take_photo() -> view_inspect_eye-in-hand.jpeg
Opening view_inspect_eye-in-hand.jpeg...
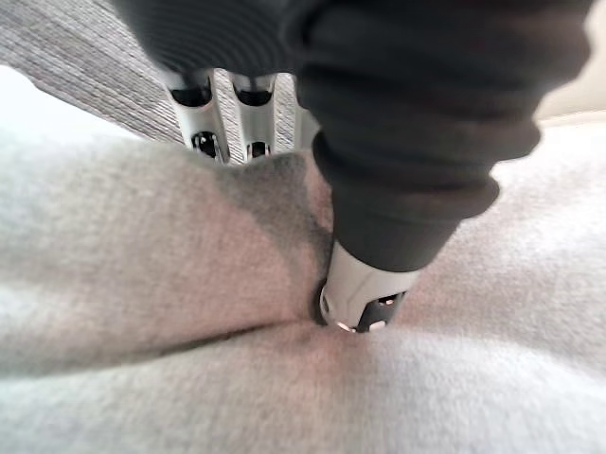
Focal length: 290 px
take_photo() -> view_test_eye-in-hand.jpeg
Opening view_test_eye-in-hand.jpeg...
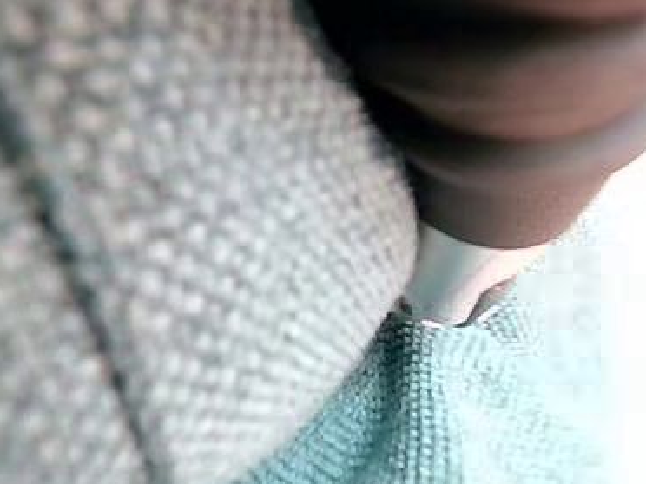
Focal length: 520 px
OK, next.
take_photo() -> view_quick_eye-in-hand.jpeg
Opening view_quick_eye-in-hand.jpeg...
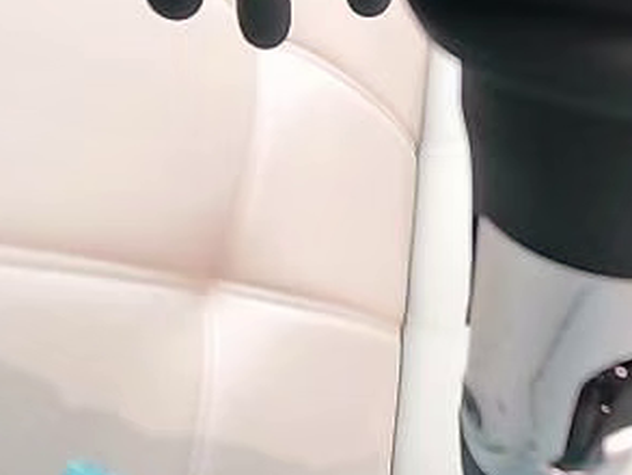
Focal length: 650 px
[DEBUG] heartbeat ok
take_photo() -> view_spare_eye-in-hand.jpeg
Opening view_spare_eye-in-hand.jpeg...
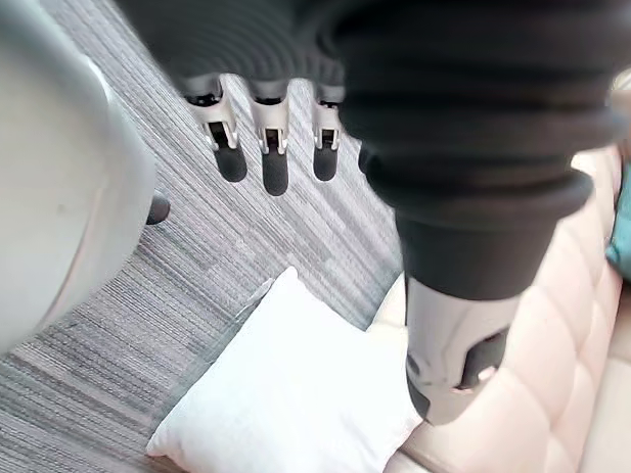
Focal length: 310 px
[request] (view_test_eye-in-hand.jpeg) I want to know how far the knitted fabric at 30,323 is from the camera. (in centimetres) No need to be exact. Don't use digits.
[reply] Five centimetres
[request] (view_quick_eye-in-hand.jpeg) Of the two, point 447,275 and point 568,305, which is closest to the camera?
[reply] Point 568,305
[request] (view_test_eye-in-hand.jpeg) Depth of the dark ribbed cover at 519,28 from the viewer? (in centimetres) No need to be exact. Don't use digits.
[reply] Five centimetres
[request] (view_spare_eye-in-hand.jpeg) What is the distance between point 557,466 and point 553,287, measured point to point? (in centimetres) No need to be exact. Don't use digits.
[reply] Thirty-three centimetres
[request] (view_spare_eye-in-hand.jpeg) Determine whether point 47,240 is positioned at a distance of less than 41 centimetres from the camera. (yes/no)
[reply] Yes
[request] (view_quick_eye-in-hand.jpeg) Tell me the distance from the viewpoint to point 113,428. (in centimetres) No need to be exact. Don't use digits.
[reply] Thirty-five centimetres
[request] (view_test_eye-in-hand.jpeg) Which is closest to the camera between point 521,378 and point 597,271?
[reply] Point 521,378
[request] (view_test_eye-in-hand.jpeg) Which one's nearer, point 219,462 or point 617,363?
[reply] Point 219,462
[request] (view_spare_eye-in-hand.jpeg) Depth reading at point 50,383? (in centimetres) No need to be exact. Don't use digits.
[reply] Forty-nine centimetres
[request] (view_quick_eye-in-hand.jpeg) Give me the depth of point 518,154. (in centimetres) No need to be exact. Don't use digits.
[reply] Six centimetres
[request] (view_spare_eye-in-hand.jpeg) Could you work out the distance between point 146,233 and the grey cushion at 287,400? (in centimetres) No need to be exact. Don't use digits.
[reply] Thirty-eight centimetres
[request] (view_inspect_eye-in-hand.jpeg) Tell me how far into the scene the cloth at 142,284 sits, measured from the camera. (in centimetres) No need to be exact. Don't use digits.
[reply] Nine centimetres
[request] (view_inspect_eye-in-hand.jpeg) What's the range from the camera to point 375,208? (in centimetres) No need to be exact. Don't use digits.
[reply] Six centimetres
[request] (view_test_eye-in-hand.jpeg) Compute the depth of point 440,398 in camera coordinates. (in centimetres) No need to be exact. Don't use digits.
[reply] Eight centimetres
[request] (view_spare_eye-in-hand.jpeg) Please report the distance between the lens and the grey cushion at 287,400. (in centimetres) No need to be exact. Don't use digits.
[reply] Forty-six centimetres
